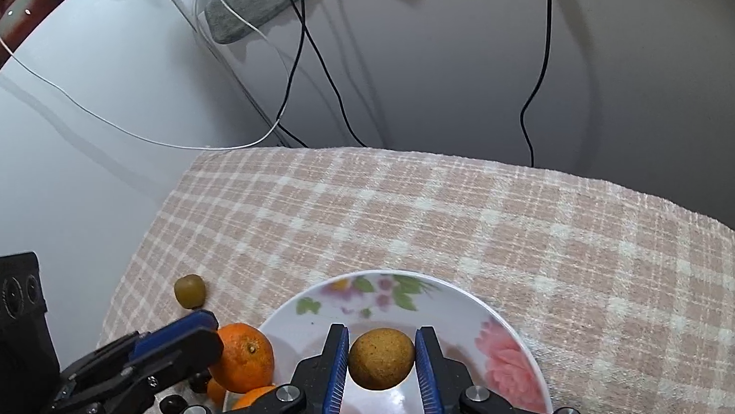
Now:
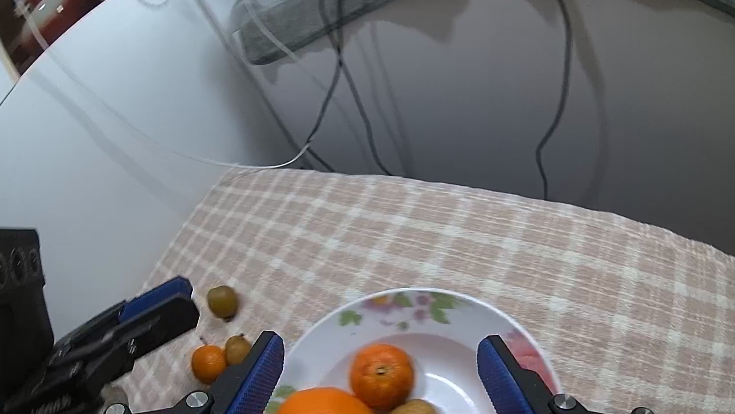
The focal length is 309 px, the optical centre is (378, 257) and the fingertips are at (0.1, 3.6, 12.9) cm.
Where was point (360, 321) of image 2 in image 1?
[318, 309]
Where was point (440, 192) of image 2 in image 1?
[411, 161]
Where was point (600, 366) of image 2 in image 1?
[593, 356]
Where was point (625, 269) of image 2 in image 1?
[622, 244]
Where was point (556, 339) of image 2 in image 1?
[542, 325]
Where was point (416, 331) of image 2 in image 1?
[379, 319]
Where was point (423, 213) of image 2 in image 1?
[393, 185]
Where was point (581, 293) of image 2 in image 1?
[571, 272]
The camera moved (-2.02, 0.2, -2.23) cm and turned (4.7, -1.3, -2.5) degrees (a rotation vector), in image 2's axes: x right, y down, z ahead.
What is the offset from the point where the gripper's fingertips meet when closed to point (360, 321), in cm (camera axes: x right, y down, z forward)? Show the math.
In image 1: (318, 309)
Lens distortion: small
Without the rotation = (318, 309) rotated by (-4.7, 1.3, 2.5) degrees = (321, 333)
Disparity in x = 321 − 360 = -39 px
Pixels from centre = 321 − 378 = -57 px
Depth = (focal length × move right − pixels from centre × move ahead) / disparity = (309 × (-2.02) − (-57) × (-2.23)) / (-39) = (-624.18 − 127.11) / (-39) = -751.29 / (-39) = 19.3 cm
Right of the camera = (x − centre x) × depth / focal length = (360 − 378) × 19.3 / 309 = -1.1 cm
Down from the camera = (y − centre y) × depth / focal length = (321 − 257) × 19.3 / 309 = 4.0 cm
Offset = (right, down, depth) − fingertips = (-1.1, 4.0, 19.3) − (0.1, 3.6, 12.9) = (-1.2, 0.4, 6.4) cm
Between the fingers? no
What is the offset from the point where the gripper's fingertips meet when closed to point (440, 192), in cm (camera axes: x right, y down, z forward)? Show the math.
In image 1: (411, 161)
Lens distortion: small
Without the rotation = (411, 161) rotated by (-4.7, 1.3, 2.5) degrees = (421, 190)
Disparity in x = 421 − 440 = -19 px
Pixels from centre = 421 − 378 = 43 px
Depth = (focal length × move right − pixels from centre × move ahead) / disparity = (309 × (-2.02) − 43 × (-2.23)) / (-19) = (-624.18 − (-95.89)) / (-19) = -528.29 / (-19) = 27.8 cm
Right of the camera ≈ 5.8 cm
Down from the camera ≈ -6.0 cm
Offset = (right, down, depth) − fingertips = (5.8, -6.0, 27.8) − (0.1, 3.6, 12.9) = (5.7, -9.6, 14.9) cm
Between the fingers? no
